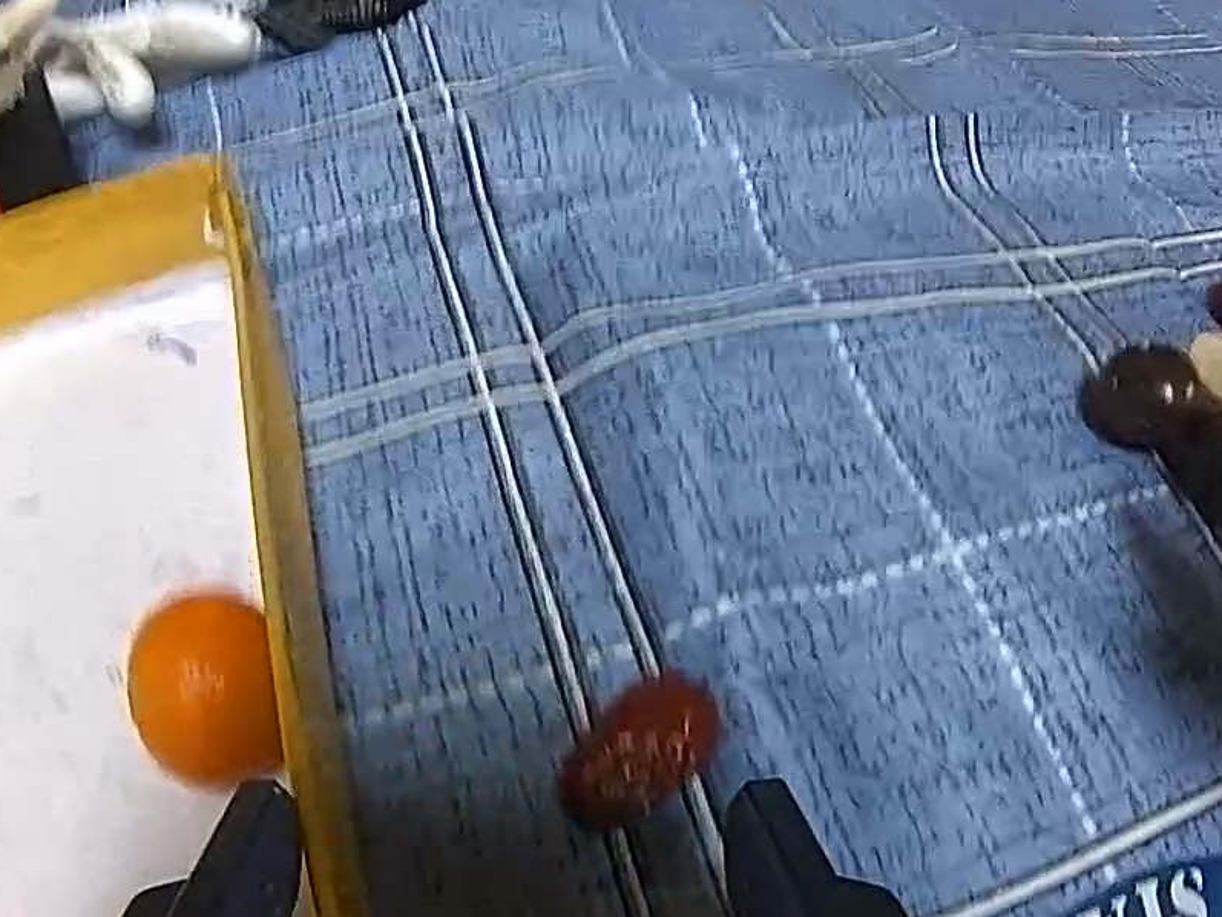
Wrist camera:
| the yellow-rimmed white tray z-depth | 6.9 inches. |
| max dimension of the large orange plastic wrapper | Large orange plastic wrapper not visible. |
